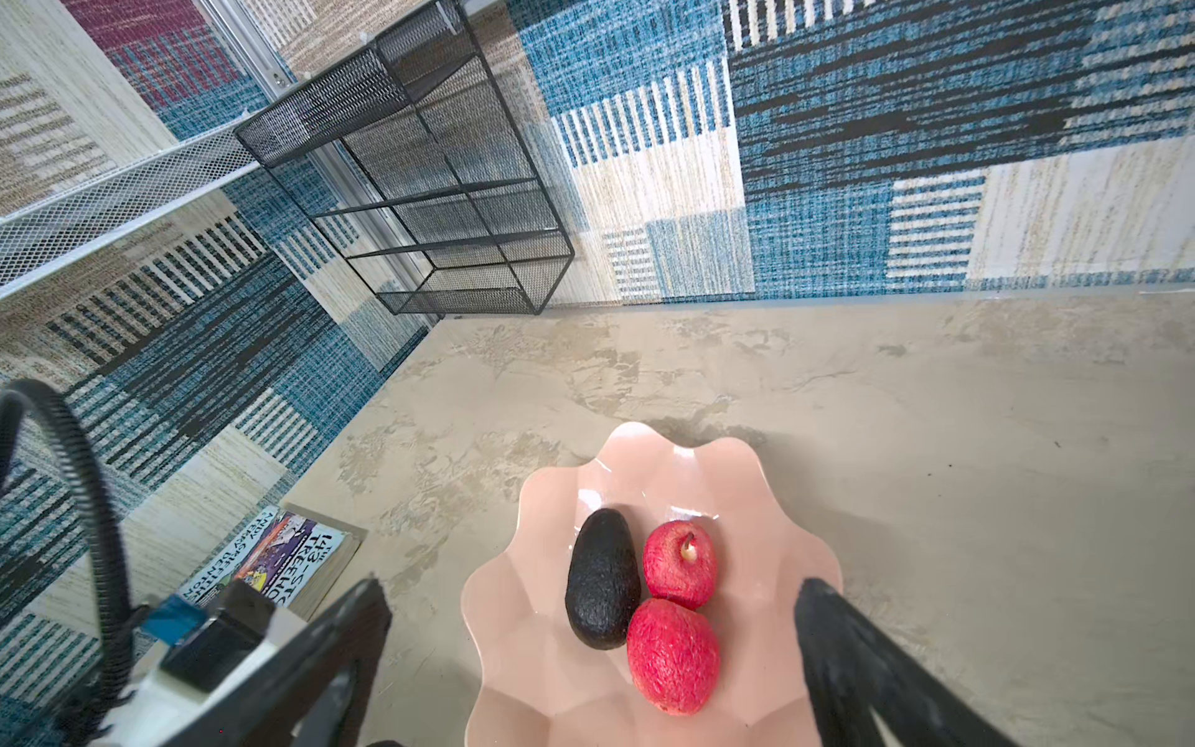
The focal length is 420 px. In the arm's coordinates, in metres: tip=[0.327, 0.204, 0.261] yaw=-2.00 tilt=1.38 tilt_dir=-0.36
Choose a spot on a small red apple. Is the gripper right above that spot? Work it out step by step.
Small red apple: at (678, 551)
Going straight down, the gripper lands: below the image
Offset right in the image: about -0.002 m
Offset up in the image: about 0.111 m
Image right, in the arm's axes = (cos(yaw), sin(yaw)) = (cos(-2.00), sin(-2.00)) = (-0.416, -0.909)
Image up, in the arm's axes = (-sin(yaw), cos(yaw)) = (0.909, -0.416)
Move = offset right * image right + offset up * image up = -0.002 * (-0.416, -0.909) + 0.111 * (0.909, -0.416) = (0.102, -0.044) m
Goal = tip + move = (0.327, 0.204) + (0.102, -0.044) = (0.429, 0.160) m
Distance to move = sqrt(0.102^2 + (-0.044)^2) = 0.111 m
Lined up (within 0.02 m)? 0.111 >= 0.02, so no
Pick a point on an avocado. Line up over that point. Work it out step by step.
Avocado: at (604, 592)
Going straight down, the gripper lands: below the image
Offset right in the image: about -0.057 m
Offset up in the image: about 0.096 m
Image right, in the arm's axes = (cos(yaw), sin(yaw)) = (cos(-2.00), sin(-2.00)) = (-0.416, -0.909)
Image up, in the arm's axes = (-sin(yaw), cos(yaw)) = (0.909, -0.416)
Move = offset right * image right + offset up * image up = -0.057 * (-0.416, -0.909) + 0.096 * (0.909, -0.416) = (0.111, 0.012) m
Goal = tip + move = (0.327, 0.204) + (0.111, 0.012) = (0.438, 0.216) m
Distance to move = sqrt(0.111^2 + 0.012^2) = 0.112 m
Lined up before the move (within 0.02 m)? 0.112 >= 0.02, so no
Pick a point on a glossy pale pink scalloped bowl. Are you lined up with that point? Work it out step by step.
Glossy pale pink scalloped bowl: at (557, 696)
Going straight down, the gripper lands: below the image
Offset right in the image: about -0.105 m
Offset up in the image: about 0.054 m
Image right, in the arm's axes = (cos(yaw), sin(yaw)) = (cos(-2.00), sin(-2.00)) = (-0.416, -0.909)
Image up, in the arm's axes = (-sin(yaw), cos(yaw)) = (0.909, -0.416)
Move = offset right * image right + offset up * image up = -0.105 * (-0.416, -0.909) + 0.054 * (0.909, -0.416) = (0.093, 0.073) m
Goal = tip + move = (0.327, 0.204) + (0.093, 0.073) = (0.420, 0.277) m
Distance to move = sqrt(0.093^2 + 0.073^2) = 0.118 m
Lined up (within 0.02 m)? 0.118 >= 0.02, so no
